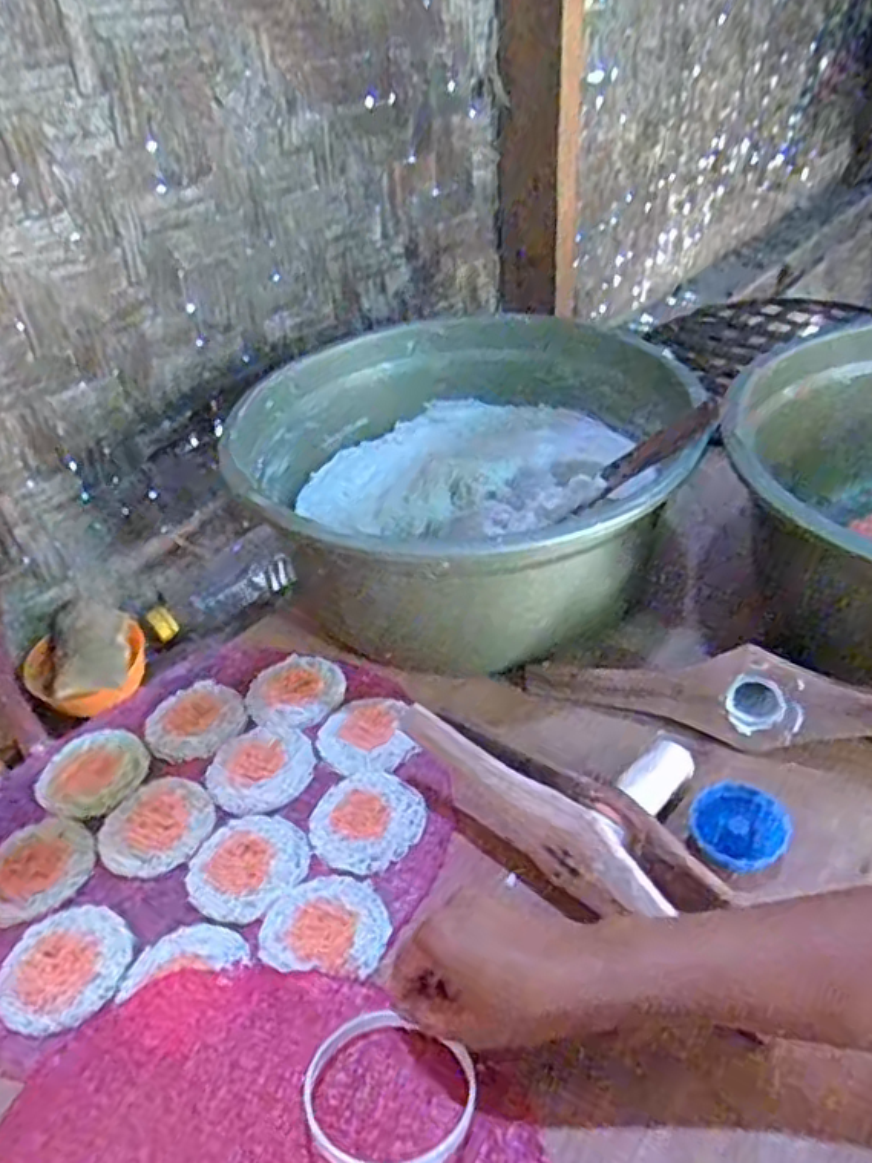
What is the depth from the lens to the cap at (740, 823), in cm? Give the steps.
Opposite edges: (687, 828), (793, 828)
Real size across the view ≈ 7.1 cm
Apparent size = 793 − 687 = 106 px
Focal length ≈ 860 px
Distance = focal length × real size / apparent size = 860 × 7.1 / 106 = 57.6 cm
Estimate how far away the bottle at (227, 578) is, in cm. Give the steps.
Opposite edges: (148, 635), (285, 553)
Real size across the view ≈ 17.5 cm
Apparent size = √((285 − 148)² + (635 − 553)²) = 160 px
Distance = focal length × real size / apparent size = 860 × 17.5 / 160 = 94.1 cm
